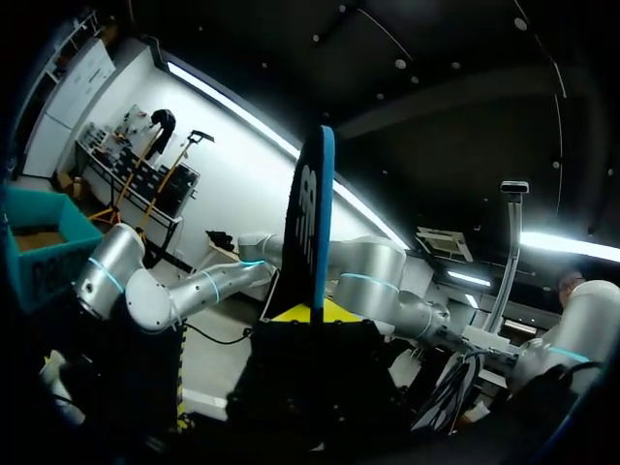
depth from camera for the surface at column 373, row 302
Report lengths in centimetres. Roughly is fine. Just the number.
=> 33
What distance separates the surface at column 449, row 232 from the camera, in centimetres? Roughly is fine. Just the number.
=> 303
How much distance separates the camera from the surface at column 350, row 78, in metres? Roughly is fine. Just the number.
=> 2.05
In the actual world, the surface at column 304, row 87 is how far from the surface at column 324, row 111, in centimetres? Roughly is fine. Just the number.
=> 52
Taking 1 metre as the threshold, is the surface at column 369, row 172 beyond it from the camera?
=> Yes
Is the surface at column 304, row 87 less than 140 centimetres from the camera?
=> No
